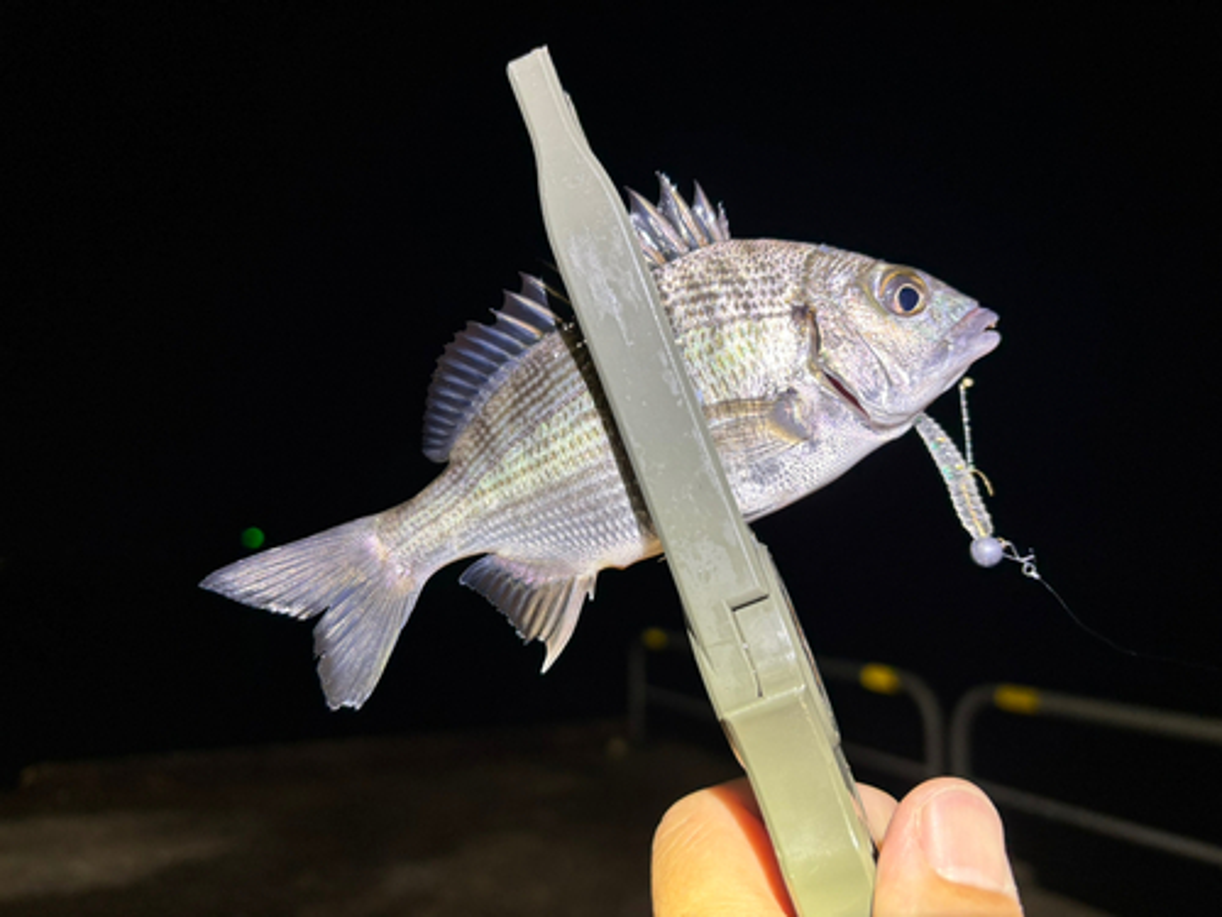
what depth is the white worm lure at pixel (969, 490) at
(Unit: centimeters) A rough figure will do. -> 18 centimeters
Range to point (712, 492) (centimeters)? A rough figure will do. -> 16 centimeters
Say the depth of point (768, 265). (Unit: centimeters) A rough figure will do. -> 20 centimeters
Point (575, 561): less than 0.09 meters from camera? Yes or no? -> no
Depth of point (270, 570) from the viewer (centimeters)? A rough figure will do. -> 18 centimeters
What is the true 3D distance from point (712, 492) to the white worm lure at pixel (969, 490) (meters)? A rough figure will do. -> 0.06 meters
